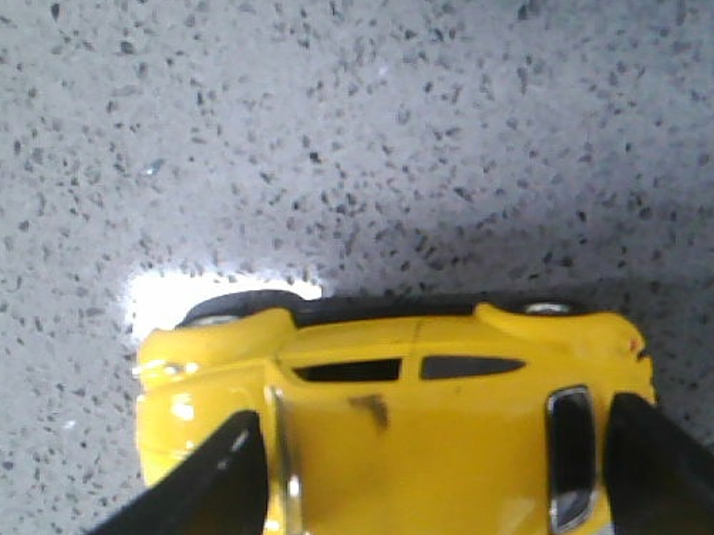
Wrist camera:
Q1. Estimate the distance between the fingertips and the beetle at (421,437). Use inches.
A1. 0.2 inches.

